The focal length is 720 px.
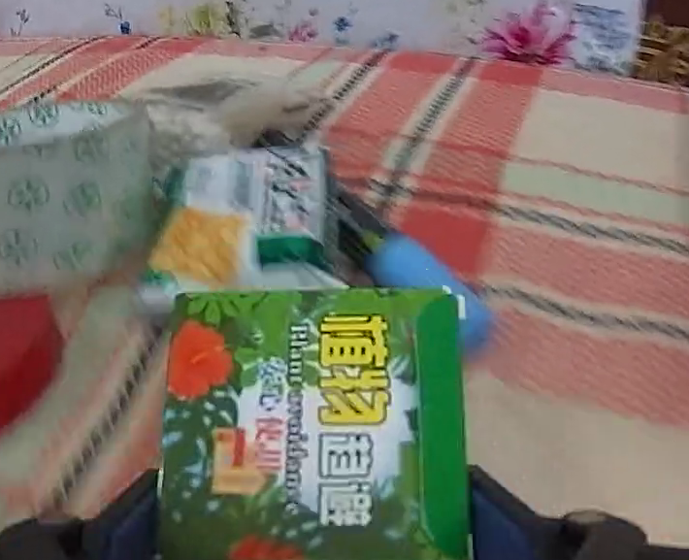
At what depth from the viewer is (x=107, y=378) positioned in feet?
0.630

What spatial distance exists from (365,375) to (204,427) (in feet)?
0.097

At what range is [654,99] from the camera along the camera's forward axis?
343 mm

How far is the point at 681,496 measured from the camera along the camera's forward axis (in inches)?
6.32

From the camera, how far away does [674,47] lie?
0.370 meters

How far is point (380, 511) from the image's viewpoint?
4.54 inches

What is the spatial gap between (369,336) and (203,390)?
0.031 metres

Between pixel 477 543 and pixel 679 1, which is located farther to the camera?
pixel 679 1

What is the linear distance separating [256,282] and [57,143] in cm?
7.0

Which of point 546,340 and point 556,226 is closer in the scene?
point 546,340

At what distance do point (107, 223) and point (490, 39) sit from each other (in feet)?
0.907

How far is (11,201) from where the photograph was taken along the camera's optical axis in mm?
190

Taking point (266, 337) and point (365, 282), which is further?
point (365, 282)

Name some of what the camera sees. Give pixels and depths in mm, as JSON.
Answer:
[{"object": "green box", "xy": [315, 425], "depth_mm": 122}]

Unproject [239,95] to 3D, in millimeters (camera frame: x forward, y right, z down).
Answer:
(275, -41, -72)

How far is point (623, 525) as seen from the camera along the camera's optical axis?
0.301 feet

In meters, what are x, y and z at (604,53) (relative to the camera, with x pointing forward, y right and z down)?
(0.386, 0.150, -0.132)

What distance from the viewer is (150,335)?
207 millimetres
